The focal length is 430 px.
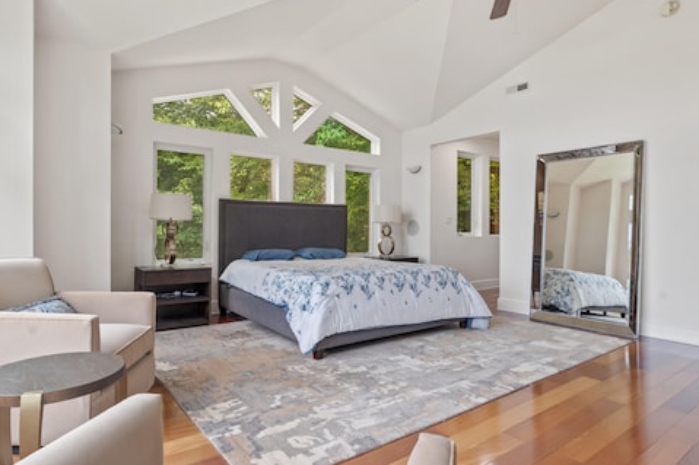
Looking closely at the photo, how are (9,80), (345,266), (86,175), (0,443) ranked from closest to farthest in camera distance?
(0,443), (9,80), (86,175), (345,266)

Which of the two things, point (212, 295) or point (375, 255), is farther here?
point (375, 255)

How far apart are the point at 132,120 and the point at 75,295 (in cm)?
263

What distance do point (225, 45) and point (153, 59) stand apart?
755mm

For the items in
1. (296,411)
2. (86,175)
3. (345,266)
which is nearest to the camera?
(296,411)

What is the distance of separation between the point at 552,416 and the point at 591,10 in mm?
4426

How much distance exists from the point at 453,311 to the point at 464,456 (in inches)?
91.3

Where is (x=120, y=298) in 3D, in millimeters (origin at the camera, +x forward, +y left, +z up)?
(2663, 1454, -415)

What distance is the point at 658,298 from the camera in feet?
14.7

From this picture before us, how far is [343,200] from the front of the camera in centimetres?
640

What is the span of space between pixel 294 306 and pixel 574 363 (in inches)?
88.0

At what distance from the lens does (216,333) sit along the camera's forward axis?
4156 mm

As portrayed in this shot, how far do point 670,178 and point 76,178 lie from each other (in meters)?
5.56

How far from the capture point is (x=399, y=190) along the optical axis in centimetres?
717

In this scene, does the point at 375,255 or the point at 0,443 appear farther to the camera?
the point at 375,255

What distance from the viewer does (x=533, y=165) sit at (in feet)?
17.7

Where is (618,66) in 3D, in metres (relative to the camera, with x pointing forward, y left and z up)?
(4.73, -2.82, 1.76)

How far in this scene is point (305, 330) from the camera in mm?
3403

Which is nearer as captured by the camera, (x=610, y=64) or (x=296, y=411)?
(x=296, y=411)

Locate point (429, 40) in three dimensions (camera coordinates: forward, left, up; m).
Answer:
(5.01, -0.91, 2.22)

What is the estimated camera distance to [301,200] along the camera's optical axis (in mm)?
6036

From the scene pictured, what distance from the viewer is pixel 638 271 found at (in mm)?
4549

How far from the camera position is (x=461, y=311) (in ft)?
14.4
